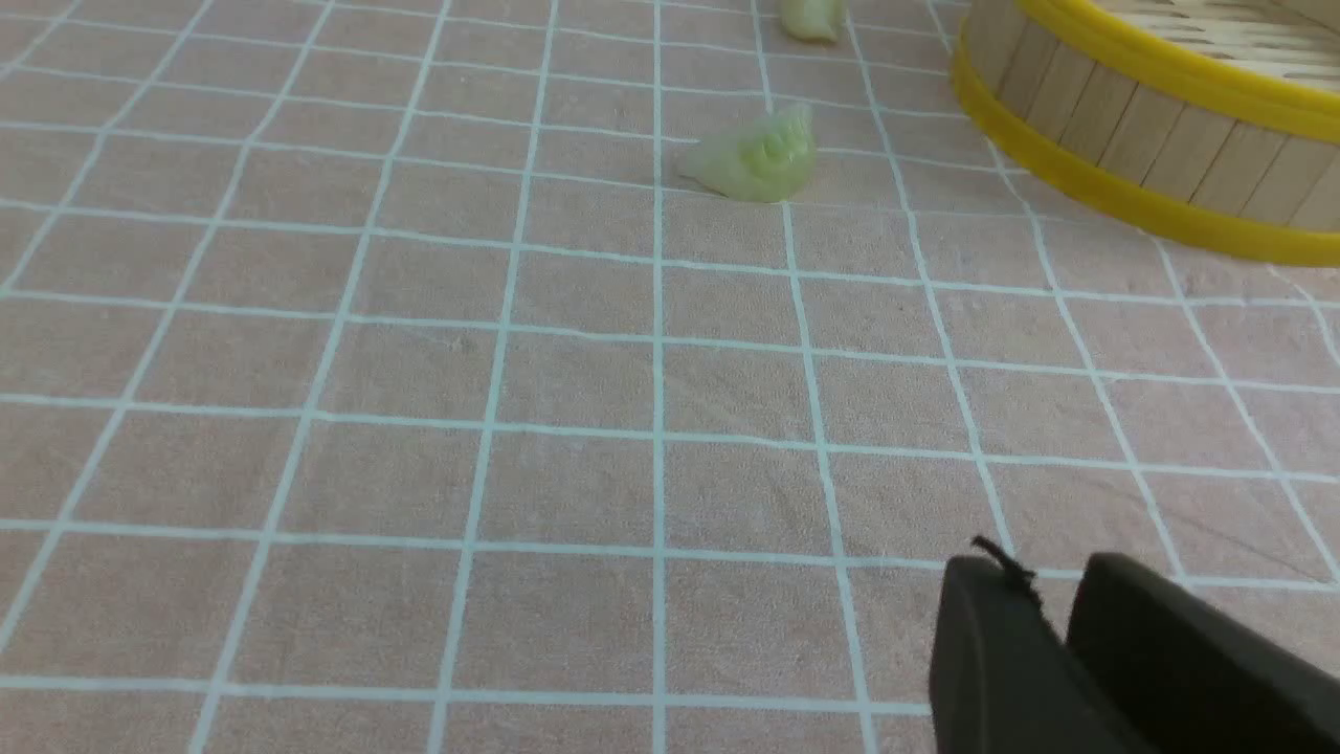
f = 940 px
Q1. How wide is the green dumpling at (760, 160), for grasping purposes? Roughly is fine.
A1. Roughly 5 cm.

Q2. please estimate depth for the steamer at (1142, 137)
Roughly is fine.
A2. That's 36 cm.

